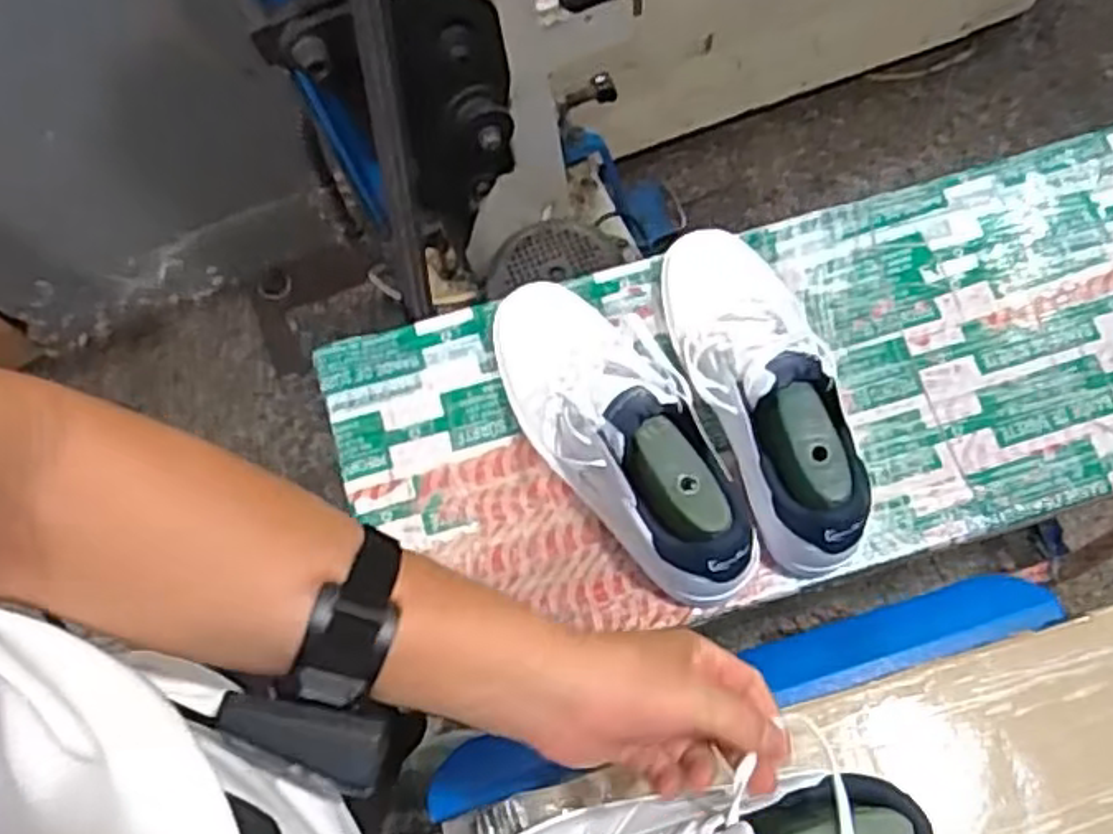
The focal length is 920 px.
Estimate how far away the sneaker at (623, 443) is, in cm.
69.5
